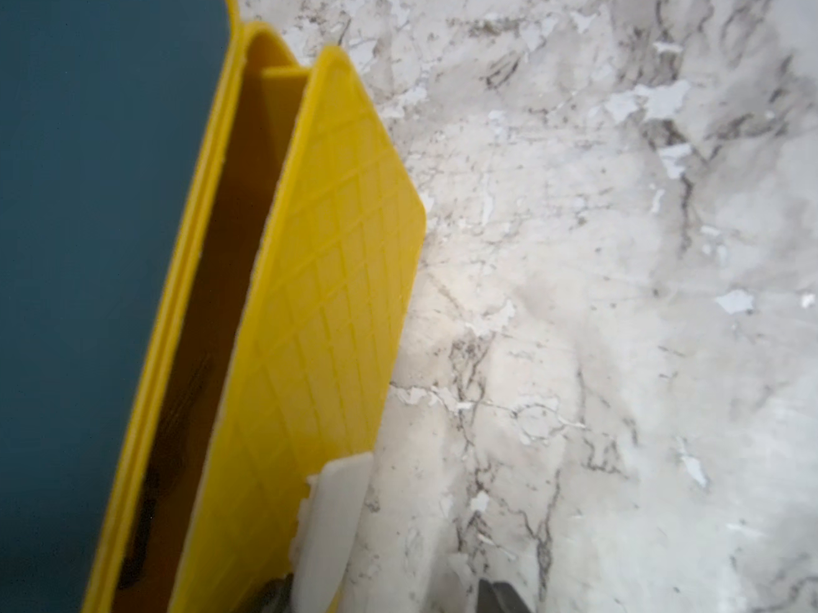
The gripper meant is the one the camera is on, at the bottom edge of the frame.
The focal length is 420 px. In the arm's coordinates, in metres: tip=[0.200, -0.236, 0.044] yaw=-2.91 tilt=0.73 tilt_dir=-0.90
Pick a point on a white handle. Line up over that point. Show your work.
White handle: pixel (330, 541)
Where the gripper would land: (425, 556)
Offset right in the image ≈ -0.015 m
Offset up in the image ≈ 0.010 m
Image right, in the arm's axes = (cos(yaw), sin(yaw)) = (cos(-2.91), sin(-2.91)) = (-0.973, -0.230)
Image up, in the arm's axes = (-sin(yaw), cos(yaw)) = (0.230, -0.973)
Move = offset right × image right + offset up × image up = -0.015 × (-0.973, -0.230) + 0.010 × (0.230, -0.973) = (0.017, -0.006) m
Target = tip + move = (0.200, -0.236) + (0.017, -0.006) = (0.217, -0.242) m
Distance to move = √(0.017² + (-0.006)²) = 0.018 m
Lined up to begin with (within 0.02 m)? 0.018 < 0.02, so yes
